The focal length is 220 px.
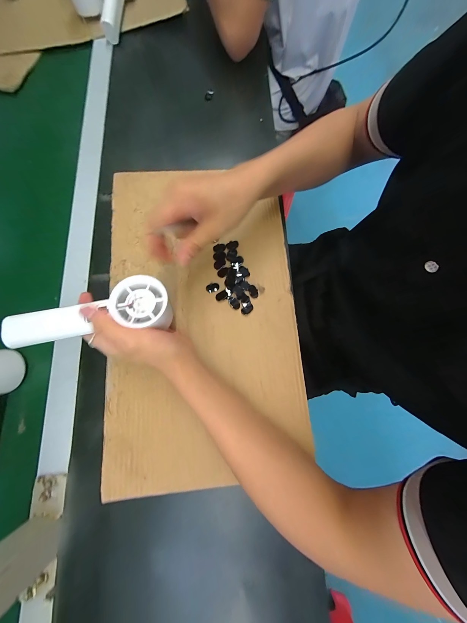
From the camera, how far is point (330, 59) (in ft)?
1.670

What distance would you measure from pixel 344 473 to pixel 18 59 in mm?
896

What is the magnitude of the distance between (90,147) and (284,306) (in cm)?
41.8

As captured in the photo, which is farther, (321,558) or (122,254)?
(122,254)

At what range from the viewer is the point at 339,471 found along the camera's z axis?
0.953 feet

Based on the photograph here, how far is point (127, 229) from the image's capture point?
34.1 cm

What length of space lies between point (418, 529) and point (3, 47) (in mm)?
899

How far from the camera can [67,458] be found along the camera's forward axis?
0.270 metres

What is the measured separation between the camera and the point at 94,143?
37.3 cm

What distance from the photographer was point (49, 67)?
1.367ft

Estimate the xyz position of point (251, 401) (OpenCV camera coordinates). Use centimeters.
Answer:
(2.3, 11.7, 28.4)

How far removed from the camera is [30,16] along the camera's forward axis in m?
0.428

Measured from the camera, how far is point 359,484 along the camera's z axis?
0.267m

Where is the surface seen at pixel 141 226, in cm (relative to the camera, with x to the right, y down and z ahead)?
(-14.6, -13.4, 34.5)

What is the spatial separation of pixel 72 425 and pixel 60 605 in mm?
180

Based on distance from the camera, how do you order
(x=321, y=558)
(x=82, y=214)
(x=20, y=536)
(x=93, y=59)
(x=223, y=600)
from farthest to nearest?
(x=223, y=600) > (x=93, y=59) > (x=82, y=214) > (x=20, y=536) > (x=321, y=558)

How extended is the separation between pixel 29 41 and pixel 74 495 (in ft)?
2.572

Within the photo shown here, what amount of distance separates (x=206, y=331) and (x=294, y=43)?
645mm

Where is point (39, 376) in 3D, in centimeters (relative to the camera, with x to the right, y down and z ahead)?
(-27.6, 9.3, 31.2)

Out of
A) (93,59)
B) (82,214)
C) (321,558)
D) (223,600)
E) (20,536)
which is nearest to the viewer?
(321,558)

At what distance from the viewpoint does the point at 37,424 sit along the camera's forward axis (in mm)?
296

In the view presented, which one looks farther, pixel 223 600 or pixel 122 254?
pixel 223 600

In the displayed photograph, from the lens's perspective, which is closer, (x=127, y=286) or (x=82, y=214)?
(x=127, y=286)
